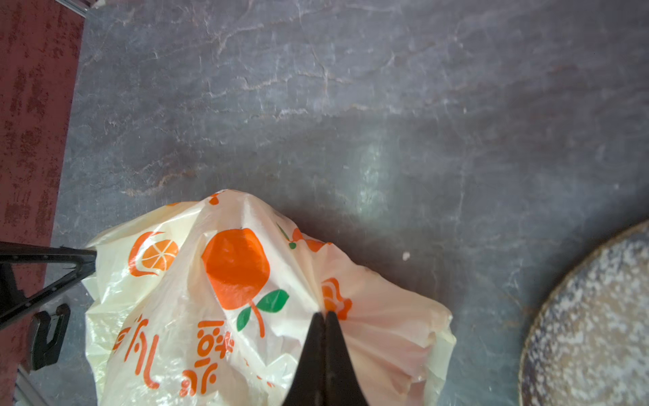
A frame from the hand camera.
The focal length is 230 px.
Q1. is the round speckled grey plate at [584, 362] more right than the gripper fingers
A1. Yep.

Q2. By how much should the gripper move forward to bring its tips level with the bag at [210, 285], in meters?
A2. 0.035 meters.

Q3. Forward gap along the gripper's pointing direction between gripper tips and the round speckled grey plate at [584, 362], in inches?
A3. 1.2 inches.

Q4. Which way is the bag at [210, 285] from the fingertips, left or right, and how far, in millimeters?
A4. Left by 65 millimeters.

